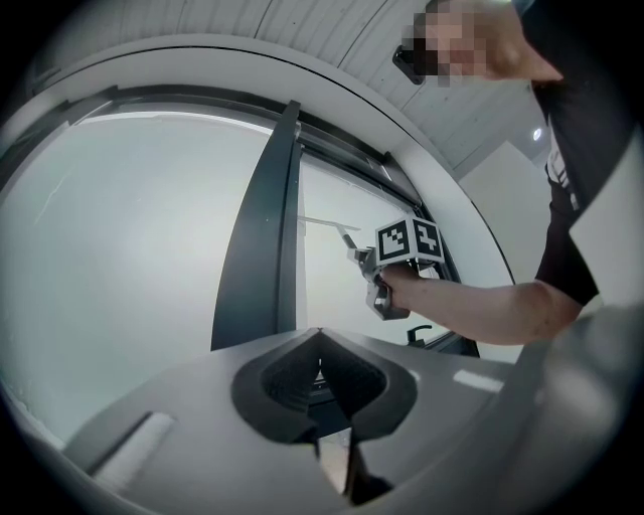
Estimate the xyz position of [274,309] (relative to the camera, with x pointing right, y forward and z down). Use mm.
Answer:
(-66, 203, 72)

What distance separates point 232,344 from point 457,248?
0.993m

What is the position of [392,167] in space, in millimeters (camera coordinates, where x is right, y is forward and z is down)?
(607, 1104, -770)

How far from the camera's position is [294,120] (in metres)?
0.551

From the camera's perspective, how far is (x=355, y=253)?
30.1 cm

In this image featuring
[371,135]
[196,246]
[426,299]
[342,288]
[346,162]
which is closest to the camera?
[426,299]

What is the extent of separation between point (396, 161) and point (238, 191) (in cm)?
133.0

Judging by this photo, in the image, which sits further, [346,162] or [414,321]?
[346,162]

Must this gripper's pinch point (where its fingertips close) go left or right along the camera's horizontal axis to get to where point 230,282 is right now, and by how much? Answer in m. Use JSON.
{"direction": "left", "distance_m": 0.125}

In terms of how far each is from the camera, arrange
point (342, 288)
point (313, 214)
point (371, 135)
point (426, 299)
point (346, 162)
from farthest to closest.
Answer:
point (371, 135), point (346, 162), point (313, 214), point (342, 288), point (426, 299)

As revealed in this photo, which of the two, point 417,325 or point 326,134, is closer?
point 417,325

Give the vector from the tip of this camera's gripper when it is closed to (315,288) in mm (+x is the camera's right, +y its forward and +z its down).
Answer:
(-22, 253, 19)

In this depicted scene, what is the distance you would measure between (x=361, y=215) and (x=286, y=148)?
1.258ft

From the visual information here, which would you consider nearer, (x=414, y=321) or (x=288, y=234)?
(x=288, y=234)

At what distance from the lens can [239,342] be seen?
0.153 metres

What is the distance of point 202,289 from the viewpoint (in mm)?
232

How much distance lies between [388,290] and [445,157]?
2.255m

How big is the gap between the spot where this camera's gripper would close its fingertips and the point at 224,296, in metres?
0.140

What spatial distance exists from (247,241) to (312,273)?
195 mm

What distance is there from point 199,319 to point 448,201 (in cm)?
117.3

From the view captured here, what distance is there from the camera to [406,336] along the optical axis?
0.428 metres

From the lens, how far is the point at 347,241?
0.371 metres

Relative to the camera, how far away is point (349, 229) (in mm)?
526

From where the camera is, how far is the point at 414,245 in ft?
0.578

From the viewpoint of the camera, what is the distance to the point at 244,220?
0.227 metres

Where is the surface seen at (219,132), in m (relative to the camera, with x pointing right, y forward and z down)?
(-0.410, 0.442, -0.513)

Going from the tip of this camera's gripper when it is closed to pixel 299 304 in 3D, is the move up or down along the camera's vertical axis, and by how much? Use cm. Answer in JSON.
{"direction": "down", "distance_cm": 4.8}
